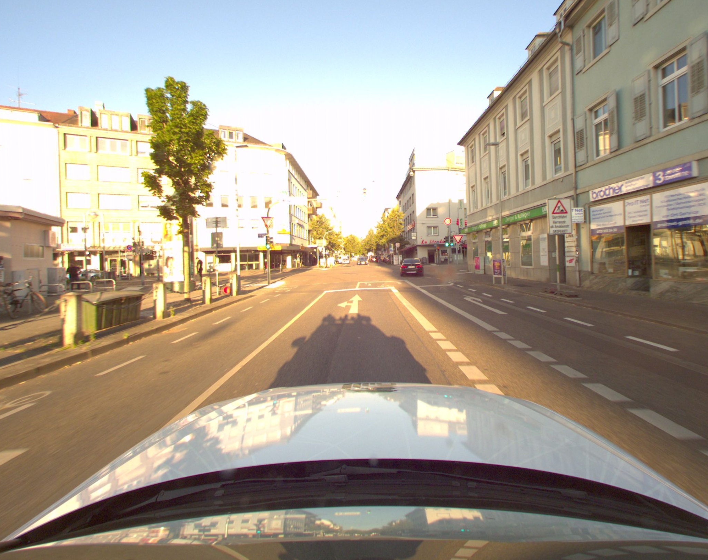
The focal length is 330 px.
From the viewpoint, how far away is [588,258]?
13.2 meters

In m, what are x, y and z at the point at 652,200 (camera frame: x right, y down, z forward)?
(9.39, -2.46, 10.01)

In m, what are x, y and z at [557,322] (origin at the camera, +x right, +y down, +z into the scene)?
(4.79, 0.97, 7.75)

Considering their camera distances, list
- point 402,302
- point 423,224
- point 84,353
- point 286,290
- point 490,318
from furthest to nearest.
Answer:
1. point 423,224
2. point 286,290
3. point 402,302
4. point 490,318
5. point 84,353

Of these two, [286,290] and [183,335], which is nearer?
[183,335]

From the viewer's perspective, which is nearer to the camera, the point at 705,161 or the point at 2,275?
the point at 705,161

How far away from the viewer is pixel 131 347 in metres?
7.14

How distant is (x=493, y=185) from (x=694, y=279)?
1485 cm

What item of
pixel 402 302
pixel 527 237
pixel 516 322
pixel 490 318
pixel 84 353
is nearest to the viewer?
pixel 84 353

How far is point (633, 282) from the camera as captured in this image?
11.1 m

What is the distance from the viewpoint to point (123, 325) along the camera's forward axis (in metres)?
8.68

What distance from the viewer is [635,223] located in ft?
35.5

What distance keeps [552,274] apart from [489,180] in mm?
9615

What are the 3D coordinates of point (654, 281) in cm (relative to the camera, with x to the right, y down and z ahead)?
(937, 4, 1008)

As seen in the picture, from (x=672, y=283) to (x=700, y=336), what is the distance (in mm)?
4766

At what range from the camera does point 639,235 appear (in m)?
13.0

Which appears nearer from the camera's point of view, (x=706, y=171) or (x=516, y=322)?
(x=516, y=322)

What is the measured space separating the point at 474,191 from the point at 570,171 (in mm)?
13401

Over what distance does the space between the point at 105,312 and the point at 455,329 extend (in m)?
8.43

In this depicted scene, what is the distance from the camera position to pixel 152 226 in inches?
1568

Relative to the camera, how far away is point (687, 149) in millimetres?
8702

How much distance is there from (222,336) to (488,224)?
19770 millimetres

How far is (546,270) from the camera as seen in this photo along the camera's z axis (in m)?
16.3
